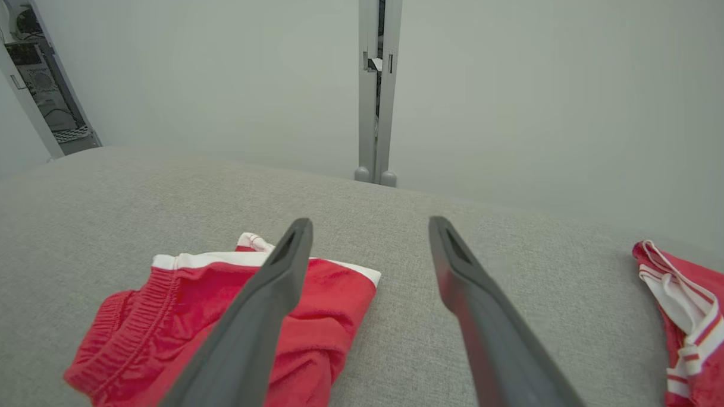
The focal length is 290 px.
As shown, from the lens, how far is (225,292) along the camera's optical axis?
0.664ft

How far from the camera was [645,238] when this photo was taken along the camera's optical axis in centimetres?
35.7

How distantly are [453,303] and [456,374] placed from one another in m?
0.160

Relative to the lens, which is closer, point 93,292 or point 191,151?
point 93,292

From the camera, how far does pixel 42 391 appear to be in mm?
190

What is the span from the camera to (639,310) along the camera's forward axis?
0.259 metres

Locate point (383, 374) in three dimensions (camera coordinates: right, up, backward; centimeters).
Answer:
(1.5, -12.1, -20.7)

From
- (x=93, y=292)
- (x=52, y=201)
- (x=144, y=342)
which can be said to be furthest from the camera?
(x=52, y=201)

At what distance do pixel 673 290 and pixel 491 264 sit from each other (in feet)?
0.498

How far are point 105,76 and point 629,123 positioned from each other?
4.299 feet

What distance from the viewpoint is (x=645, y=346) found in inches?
9.05

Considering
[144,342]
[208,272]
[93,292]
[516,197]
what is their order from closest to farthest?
[144,342]
[208,272]
[93,292]
[516,197]

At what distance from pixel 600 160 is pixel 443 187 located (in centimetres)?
31.2

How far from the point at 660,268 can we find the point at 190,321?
0.410 m

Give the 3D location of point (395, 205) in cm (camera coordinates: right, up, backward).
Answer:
(4.5, -0.3, -38.8)

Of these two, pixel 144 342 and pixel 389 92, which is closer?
pixel 144 342

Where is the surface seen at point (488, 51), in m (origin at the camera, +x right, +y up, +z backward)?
(0.232, 0.279, -0.535)

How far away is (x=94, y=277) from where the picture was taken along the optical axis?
268mm

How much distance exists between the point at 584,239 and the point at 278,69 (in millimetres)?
662

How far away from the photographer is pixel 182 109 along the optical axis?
0.817 m

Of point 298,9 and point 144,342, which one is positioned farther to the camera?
point 298,9

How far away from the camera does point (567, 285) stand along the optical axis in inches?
11.01

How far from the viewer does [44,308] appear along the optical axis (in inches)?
9.47
